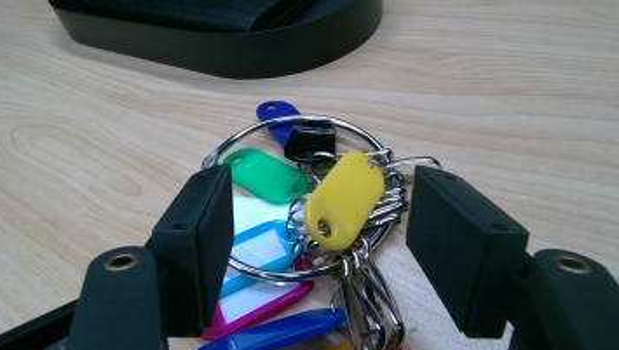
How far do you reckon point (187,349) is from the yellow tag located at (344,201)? approx. 73 mm
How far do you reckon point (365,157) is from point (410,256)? approx. 41 mm
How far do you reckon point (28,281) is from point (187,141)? approx. 95 mm
